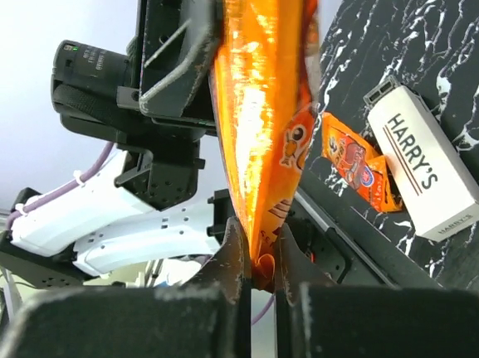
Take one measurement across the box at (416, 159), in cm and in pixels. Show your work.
Actual size ≈ 6.2 cm
Opposite edges: (392, 175), (448, 140)
Size in pixels = √((448 − 392)² + (175 − 140)²) = 66 px
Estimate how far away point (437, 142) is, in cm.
30.2
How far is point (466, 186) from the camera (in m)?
0.27
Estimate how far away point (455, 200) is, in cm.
27.3
